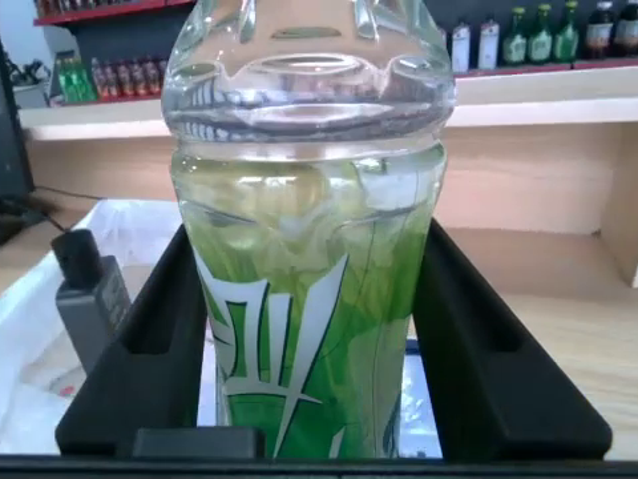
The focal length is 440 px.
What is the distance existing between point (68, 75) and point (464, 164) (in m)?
1.877

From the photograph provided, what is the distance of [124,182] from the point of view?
713mm

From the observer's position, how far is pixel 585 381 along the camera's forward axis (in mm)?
426

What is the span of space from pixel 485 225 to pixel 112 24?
186.2 cm

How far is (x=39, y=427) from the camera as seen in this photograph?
1.141 feet

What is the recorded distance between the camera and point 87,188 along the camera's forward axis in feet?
2.442

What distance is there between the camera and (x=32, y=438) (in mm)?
337

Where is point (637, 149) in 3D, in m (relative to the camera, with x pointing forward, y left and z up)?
(0.465, -0.315, 0.090)

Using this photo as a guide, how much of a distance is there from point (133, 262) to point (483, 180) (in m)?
0.431

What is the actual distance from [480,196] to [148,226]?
1.344 ft

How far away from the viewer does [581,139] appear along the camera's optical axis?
0.504 m

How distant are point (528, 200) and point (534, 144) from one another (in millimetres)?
73

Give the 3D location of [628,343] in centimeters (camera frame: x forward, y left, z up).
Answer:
(46.8, -30.8, -10.5)

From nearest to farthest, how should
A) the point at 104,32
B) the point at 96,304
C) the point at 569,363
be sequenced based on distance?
the point at 96,304 → the point at 569,363 → the point at 104,32

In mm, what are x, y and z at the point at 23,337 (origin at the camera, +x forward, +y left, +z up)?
(374, 273, -90)

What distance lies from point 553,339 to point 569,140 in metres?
0.219

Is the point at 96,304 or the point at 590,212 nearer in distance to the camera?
the point at 96,304

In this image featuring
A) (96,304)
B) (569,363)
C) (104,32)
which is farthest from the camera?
(104,32)

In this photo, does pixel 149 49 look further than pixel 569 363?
Yes

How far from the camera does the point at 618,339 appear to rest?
473 millimetres

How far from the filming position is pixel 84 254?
334 mm

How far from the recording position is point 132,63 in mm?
1828

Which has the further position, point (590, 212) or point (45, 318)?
point (590, 212)
